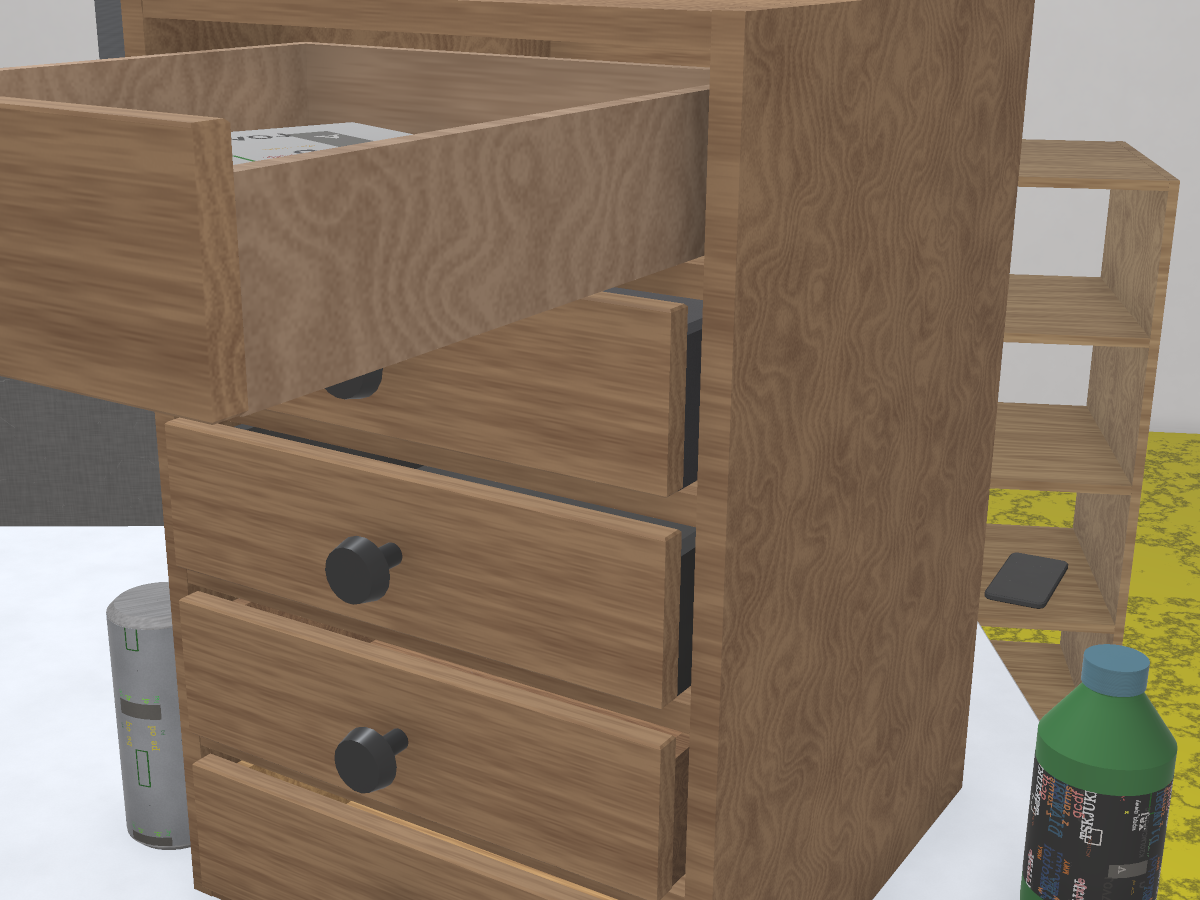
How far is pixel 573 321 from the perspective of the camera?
1.891 ft

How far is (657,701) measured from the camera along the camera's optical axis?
0.60 m

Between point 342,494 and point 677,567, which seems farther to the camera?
point 342,494

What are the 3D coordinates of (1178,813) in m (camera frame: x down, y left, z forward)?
(0.492, -0.782, 2.159)

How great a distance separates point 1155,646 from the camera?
8.712 feet

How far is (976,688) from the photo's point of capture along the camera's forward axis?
3.366 feet

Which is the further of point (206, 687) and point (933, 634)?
point (933, 634)

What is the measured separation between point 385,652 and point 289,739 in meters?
0.07

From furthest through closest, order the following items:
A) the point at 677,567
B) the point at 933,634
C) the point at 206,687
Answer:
1. the point at 933,634
2. the point at 206,687
3. the point at 677,567

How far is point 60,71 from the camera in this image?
24.25 inches

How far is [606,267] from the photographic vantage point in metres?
0.52

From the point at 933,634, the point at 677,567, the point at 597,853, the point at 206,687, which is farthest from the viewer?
the point at 933,634

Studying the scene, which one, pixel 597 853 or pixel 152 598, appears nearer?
pixel 597 853

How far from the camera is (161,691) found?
2.648 feet

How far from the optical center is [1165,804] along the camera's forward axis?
0.76 metres

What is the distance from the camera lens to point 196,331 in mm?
367

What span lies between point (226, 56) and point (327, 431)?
169 millimetres

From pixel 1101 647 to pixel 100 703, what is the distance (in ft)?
1.97

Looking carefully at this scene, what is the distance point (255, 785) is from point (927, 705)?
0.34 meters

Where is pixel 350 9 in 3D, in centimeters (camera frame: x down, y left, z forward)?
(-16.8, 9.5, 60.8)

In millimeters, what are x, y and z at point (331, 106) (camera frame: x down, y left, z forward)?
(-157, 123, 729)

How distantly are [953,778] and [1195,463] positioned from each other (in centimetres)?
289.6

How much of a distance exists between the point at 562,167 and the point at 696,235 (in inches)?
3.66
